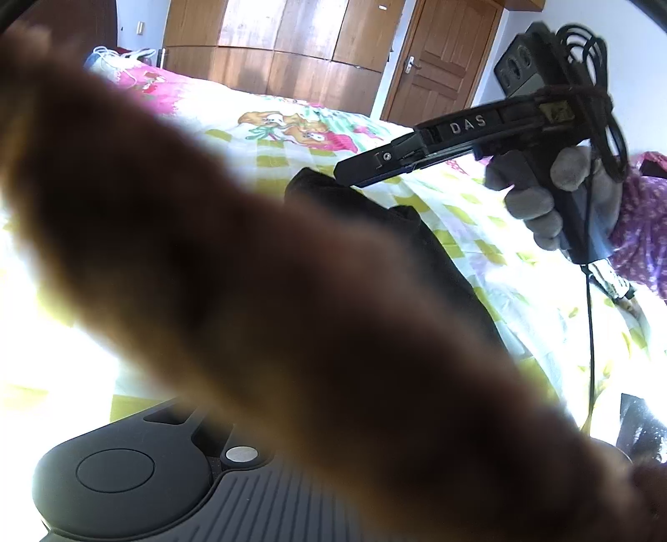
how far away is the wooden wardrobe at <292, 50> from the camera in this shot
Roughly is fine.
about 178 cm
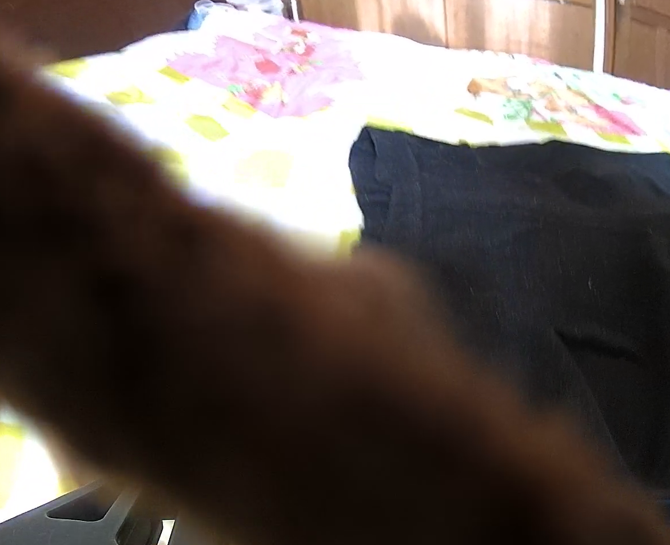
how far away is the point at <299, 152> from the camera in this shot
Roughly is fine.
about 42 cm
